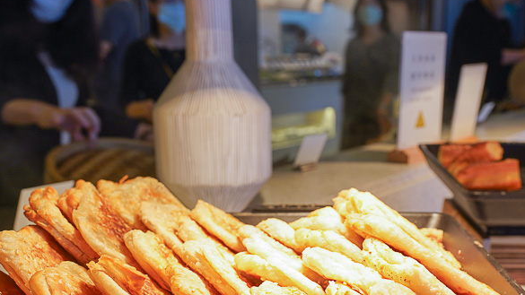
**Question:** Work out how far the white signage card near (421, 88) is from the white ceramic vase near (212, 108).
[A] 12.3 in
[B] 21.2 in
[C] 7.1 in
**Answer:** B

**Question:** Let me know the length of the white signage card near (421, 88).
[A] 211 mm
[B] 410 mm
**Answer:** A

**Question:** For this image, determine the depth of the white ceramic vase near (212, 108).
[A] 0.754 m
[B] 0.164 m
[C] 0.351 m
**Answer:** A

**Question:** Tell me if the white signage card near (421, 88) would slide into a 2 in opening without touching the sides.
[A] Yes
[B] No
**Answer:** B

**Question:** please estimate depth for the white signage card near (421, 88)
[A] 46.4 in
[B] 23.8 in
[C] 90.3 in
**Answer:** A

